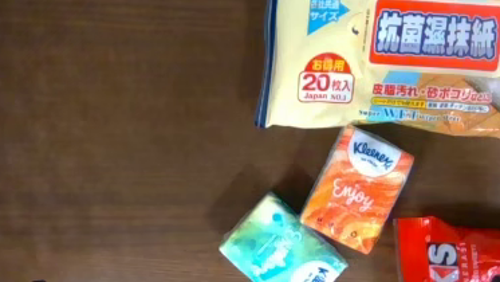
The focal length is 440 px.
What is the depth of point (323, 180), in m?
0.296
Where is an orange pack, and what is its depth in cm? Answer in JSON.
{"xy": [366, 172], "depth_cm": 29.5}
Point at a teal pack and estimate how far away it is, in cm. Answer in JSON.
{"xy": [279, 253], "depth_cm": 29.7}
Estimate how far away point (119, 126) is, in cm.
33.7
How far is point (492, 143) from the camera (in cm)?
31.6
